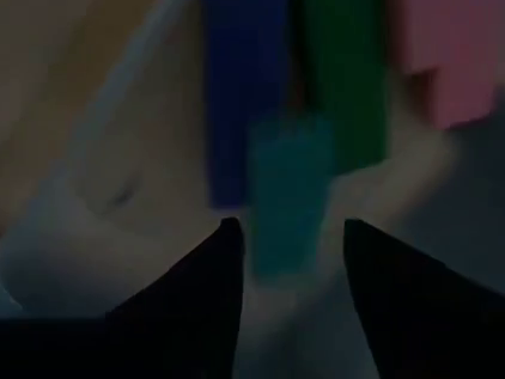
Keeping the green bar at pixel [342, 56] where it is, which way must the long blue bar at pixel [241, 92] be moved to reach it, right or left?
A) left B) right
B

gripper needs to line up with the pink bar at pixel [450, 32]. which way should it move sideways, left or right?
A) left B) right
B

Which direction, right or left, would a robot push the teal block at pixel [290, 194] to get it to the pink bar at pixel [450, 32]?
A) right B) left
A

